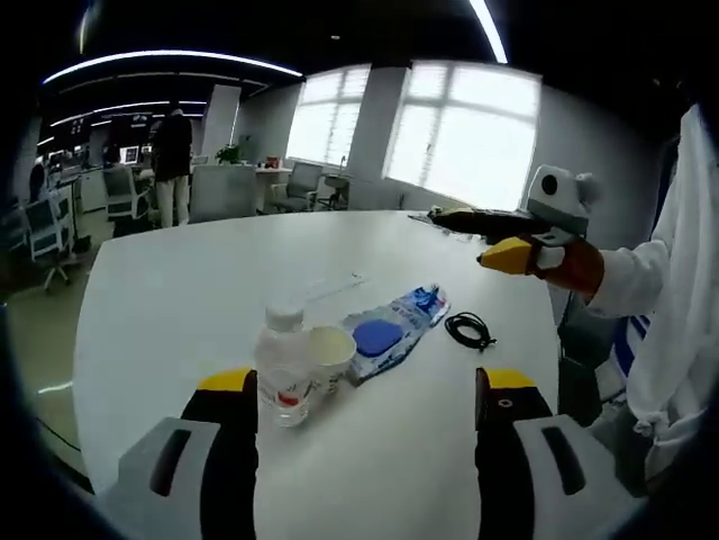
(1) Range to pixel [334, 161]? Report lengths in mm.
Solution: Close to 3444 millimeters.
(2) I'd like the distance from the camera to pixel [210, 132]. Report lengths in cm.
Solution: The depth is 383.0 centimeters.
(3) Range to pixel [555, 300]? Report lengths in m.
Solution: Looks like 1.827 meters.
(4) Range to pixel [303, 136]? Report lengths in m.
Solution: It's roughly 3.749 meters from the lens.
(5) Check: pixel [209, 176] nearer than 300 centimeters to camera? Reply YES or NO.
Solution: YES
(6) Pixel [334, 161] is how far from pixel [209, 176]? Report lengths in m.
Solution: ~2.585 meters
